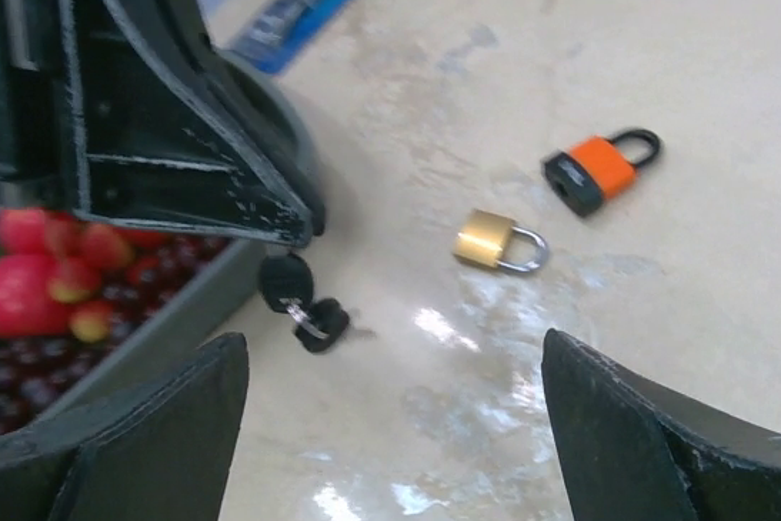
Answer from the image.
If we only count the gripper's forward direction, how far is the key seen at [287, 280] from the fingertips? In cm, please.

5.2 centimetres.

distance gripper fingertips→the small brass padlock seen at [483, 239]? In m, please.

0.230 metres.

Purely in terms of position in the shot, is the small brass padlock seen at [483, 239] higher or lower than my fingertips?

Higher.

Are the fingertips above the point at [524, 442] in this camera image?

Yes.

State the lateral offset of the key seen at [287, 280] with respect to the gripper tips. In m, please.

Left: 0.040 metres.

